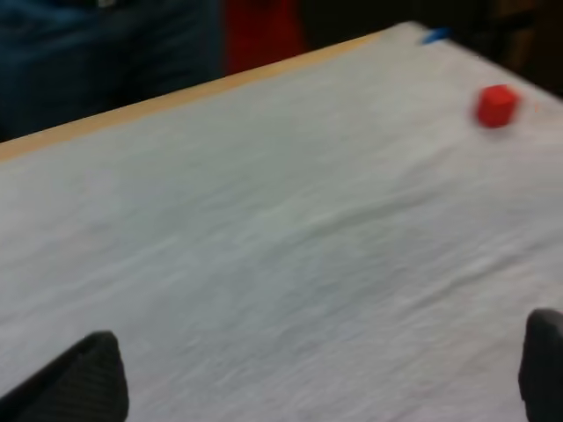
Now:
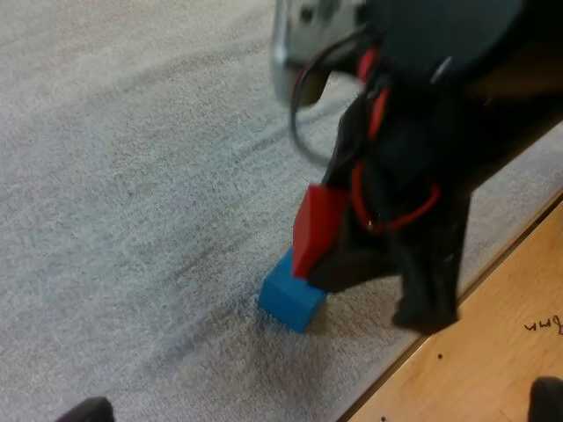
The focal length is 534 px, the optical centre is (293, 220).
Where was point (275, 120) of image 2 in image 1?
[443, 274]
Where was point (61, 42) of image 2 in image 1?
[243, 200]
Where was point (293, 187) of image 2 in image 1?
[466, 349]
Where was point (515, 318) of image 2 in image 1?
out of view
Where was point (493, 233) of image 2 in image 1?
out of view
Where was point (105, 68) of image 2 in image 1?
[280, 222]
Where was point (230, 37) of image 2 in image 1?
[394, 191]
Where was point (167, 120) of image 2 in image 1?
[335, 273]
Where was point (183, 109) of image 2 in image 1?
[350, 262]
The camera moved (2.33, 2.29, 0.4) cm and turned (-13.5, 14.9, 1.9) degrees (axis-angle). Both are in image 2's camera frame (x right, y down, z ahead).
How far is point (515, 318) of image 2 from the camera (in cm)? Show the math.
In image 1: out of view, so can't triangulate
Estimated depth ≈ 43.6 cm
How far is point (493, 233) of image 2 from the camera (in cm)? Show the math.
In image 1: out of view, so can't triangulate
Estimated depth ≈ 48.6 cm
